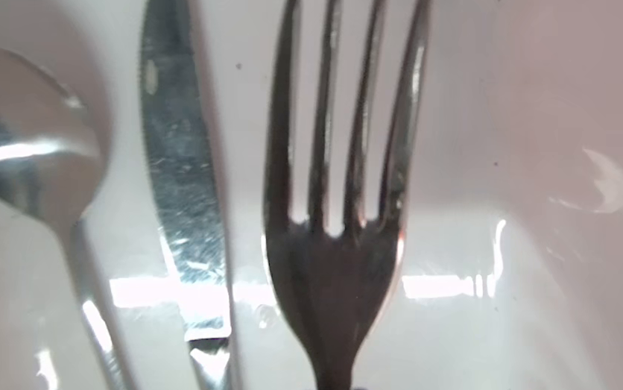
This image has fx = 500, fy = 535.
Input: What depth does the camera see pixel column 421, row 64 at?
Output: 11.5 centimetres.
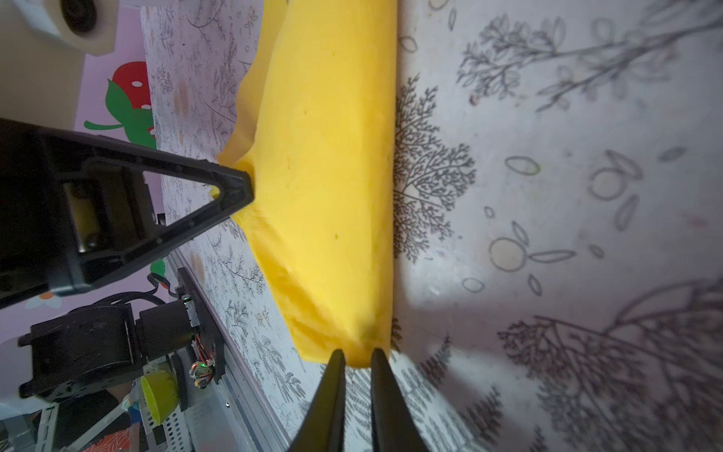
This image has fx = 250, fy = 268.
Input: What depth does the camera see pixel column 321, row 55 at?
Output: 9.2 centimetres.
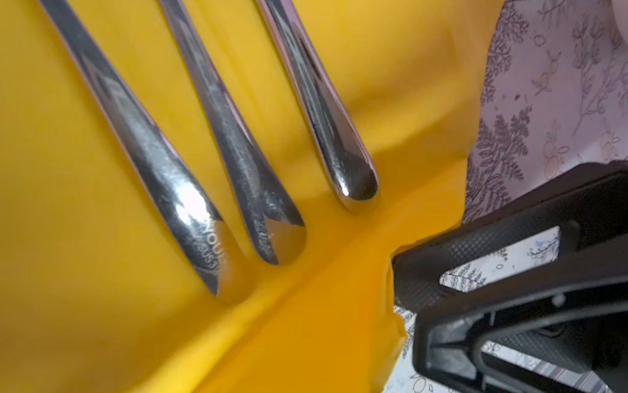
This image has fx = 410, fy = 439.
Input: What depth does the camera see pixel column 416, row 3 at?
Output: 14.5 centimetres.
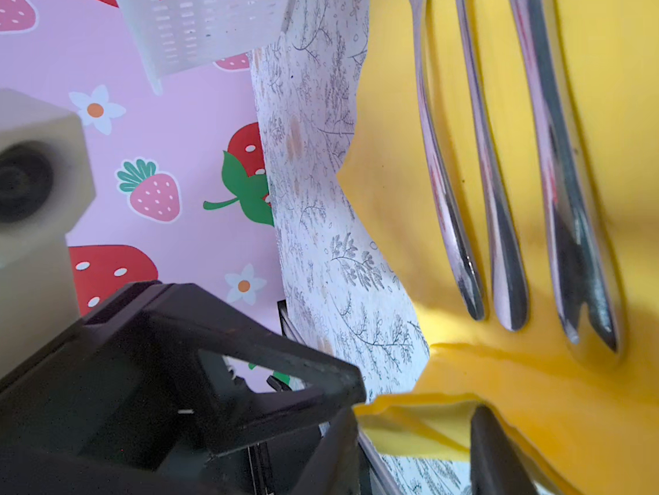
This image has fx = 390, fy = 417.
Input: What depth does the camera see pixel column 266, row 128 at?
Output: 53.9 centimetres.
